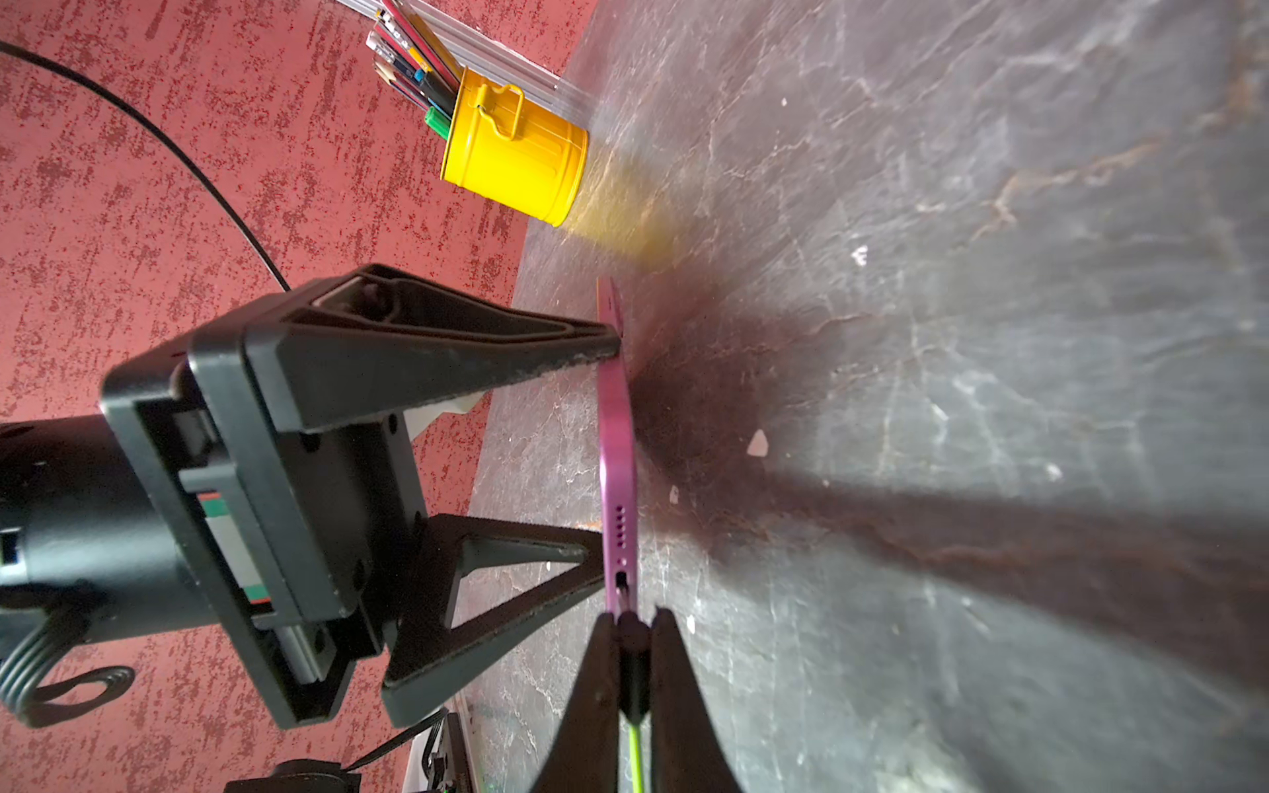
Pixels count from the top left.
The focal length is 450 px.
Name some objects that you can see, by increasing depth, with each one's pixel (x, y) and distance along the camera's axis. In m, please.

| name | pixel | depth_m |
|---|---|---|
| pencil | [426, 94] | 0.358 |
| yellow metal bucket | [507, 149] | 0.386 |

